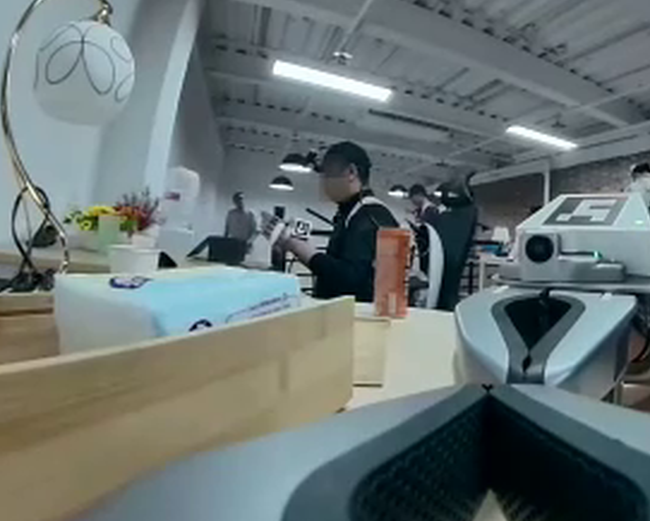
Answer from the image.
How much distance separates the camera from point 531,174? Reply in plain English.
That's 13.5 feet.

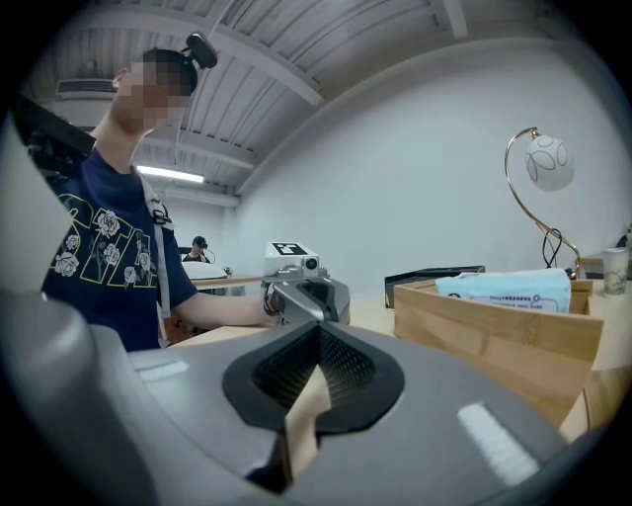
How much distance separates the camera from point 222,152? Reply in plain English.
That's 6.3 feet.

